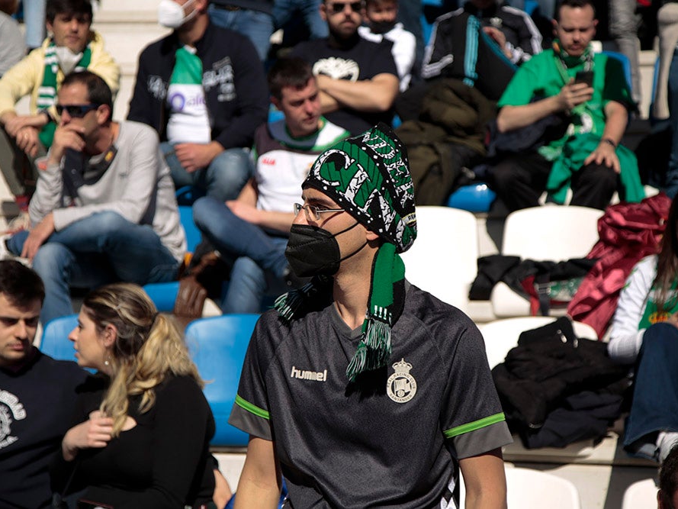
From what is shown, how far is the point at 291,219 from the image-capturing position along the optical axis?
8516 millimetres

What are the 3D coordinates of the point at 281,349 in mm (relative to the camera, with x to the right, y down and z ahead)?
(-110, 179, 3842)

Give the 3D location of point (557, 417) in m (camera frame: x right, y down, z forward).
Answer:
(0.69, 0.52, 6.41)

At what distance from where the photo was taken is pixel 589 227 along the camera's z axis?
833cm

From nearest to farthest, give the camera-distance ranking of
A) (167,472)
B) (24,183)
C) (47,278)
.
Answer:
(167,472) < (47,278) < (24,183)

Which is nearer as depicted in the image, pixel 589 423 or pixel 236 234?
pixel 589 423

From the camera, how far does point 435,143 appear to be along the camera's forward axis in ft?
30.0

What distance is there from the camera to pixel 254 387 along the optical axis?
153 inches

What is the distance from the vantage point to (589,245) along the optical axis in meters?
8.30

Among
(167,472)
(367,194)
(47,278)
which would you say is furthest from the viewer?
(47,278)

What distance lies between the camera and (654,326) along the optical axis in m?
6.33

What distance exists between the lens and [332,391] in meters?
3.72

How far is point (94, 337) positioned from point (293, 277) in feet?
7.40

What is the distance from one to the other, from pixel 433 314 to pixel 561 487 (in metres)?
1.54

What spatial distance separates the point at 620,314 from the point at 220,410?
4.64 feet

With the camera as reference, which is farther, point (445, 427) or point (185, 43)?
point (185, 43)

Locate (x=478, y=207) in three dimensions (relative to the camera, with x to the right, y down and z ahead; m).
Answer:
(0.64, -0.22, 9.34)

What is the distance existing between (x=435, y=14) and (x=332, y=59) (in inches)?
101

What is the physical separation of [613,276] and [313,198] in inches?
152

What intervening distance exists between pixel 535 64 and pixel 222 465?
323 cm

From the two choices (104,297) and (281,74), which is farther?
(281,74)

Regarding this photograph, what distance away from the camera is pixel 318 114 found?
8.76 meters

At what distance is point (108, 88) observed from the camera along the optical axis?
8.70m
